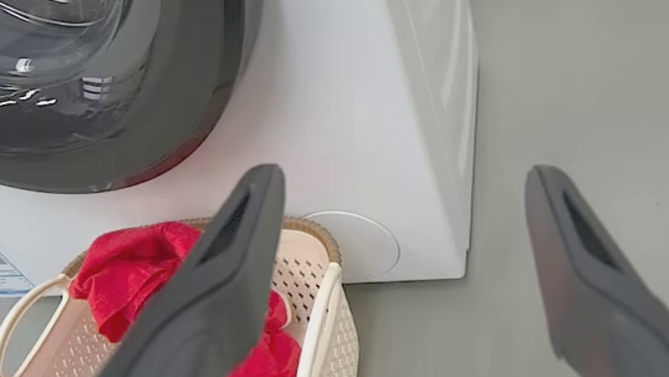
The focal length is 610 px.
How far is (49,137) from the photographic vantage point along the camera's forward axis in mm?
542

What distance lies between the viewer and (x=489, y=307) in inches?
24.65

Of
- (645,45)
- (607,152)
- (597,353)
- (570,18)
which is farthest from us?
(570,18)

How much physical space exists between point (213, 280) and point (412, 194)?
0.480m

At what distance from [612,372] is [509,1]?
3.569 ft

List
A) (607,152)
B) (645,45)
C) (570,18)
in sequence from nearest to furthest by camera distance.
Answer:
(607,152), (645,45), (570,18)

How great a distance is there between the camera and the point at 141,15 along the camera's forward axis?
441 mm

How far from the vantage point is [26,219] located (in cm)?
70.3

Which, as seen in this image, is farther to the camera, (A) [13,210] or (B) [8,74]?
(A) [13,210]

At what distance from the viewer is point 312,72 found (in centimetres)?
48.1

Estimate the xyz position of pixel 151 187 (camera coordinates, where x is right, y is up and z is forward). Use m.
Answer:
(-0.180, 0.002, 0.618)

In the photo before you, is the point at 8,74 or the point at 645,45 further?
the point at 645,45

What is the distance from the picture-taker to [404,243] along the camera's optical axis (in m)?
0.606

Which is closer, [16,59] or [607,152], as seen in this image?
[16,59]

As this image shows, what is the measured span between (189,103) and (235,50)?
0.218 ft

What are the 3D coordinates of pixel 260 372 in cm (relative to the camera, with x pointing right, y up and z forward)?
(-6.5, -16.3, 56.4)

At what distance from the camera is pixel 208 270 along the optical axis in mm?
87

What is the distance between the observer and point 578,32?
0.926m

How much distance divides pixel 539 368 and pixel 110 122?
1.424 feet

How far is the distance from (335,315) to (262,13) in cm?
24.1

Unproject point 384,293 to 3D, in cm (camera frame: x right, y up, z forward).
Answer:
(5.5, -11.4, 67.9)

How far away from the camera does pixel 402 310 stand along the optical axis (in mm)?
659

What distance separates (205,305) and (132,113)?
444 mm
